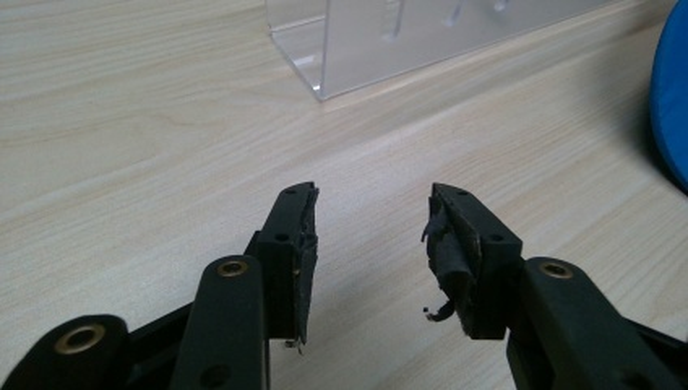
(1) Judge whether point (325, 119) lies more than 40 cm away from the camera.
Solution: no
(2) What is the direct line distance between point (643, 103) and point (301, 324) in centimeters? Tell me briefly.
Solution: Somewhere around 25.3 cm.
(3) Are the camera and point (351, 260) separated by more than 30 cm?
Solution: no
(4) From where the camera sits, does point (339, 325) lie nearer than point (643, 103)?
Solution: yes
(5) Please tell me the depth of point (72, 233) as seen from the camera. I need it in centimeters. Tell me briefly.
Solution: Point (72, 233) sits about 13.5 cm away.
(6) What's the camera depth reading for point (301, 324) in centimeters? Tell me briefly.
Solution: Depth: 7.8 cm.
